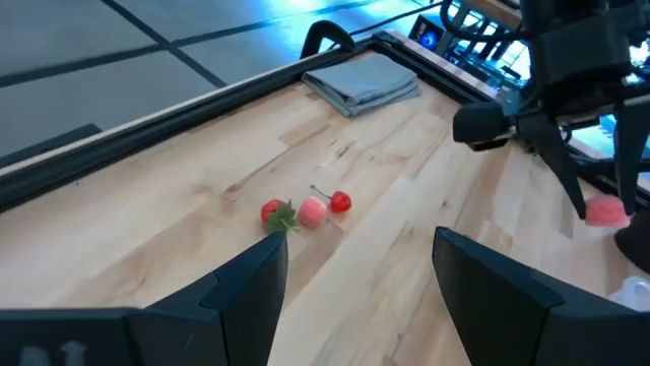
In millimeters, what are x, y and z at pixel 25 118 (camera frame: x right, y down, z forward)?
(-1245, -280, 1341)

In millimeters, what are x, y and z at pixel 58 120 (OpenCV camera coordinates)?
(-1145, -280, 1380)

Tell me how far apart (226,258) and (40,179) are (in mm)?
171

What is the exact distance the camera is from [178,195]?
330 millimetres

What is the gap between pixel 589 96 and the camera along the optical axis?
0.24 m

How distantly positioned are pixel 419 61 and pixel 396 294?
1.921 ft

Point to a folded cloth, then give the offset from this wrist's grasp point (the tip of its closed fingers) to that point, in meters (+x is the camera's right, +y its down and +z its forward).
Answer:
(363, 82), offset (0.051, -0.201, 0.467)

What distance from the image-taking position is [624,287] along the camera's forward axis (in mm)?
329

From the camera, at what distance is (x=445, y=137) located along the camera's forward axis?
0.58m

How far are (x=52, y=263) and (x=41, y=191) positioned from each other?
0.238 feet

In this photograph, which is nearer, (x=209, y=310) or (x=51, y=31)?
(x=209, y=310)

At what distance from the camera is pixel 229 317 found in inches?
2.39

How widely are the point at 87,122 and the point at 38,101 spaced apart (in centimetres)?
23.6

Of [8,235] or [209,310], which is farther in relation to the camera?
[8,235]

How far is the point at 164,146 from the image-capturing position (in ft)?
1.20

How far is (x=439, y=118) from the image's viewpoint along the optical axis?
2.035 feet

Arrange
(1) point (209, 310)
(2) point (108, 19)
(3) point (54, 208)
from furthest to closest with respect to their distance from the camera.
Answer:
(2) point (108, 19) → (3) point (54, 208) → (1) point (209, 310)

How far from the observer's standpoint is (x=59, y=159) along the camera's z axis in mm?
295
